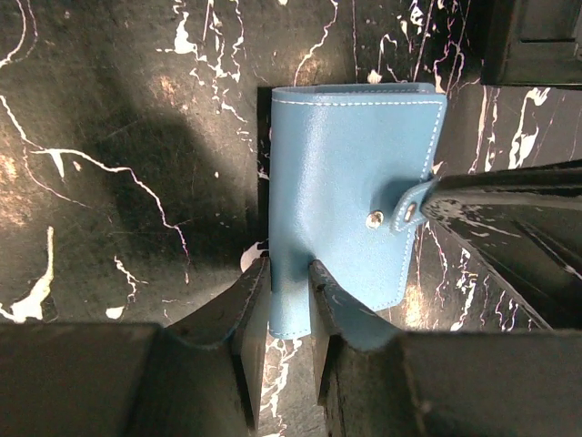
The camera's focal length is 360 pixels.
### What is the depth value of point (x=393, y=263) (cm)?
Around 17.0 cm.

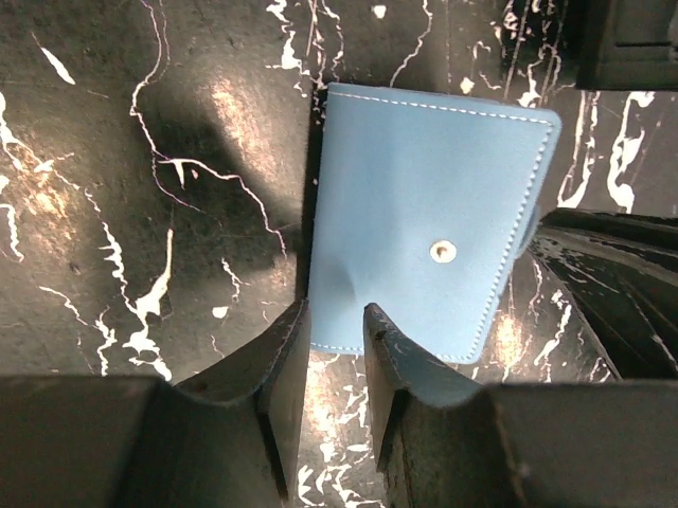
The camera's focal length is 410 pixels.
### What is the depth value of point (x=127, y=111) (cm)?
Around 12.5 cm.

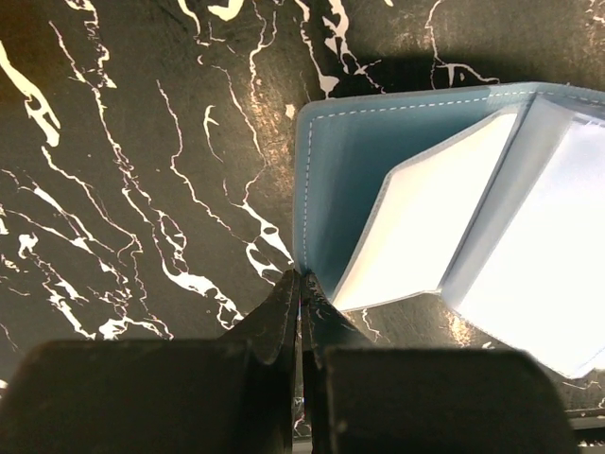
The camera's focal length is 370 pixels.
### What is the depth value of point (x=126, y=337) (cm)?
Around 26.0 cm.

